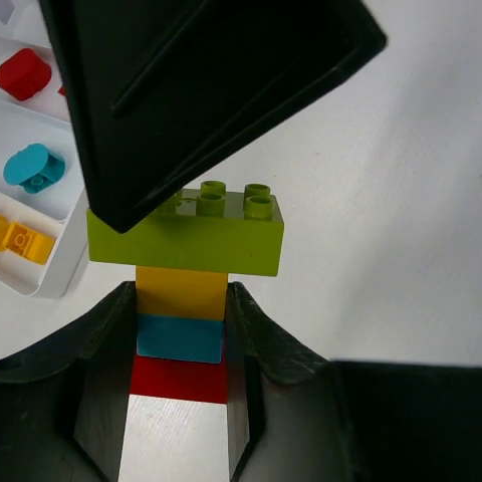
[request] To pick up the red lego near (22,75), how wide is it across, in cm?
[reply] 5.8
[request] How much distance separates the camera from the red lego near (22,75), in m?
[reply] 0.467
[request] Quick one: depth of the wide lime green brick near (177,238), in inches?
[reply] 4.9
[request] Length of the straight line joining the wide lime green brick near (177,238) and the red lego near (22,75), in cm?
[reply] 44.5
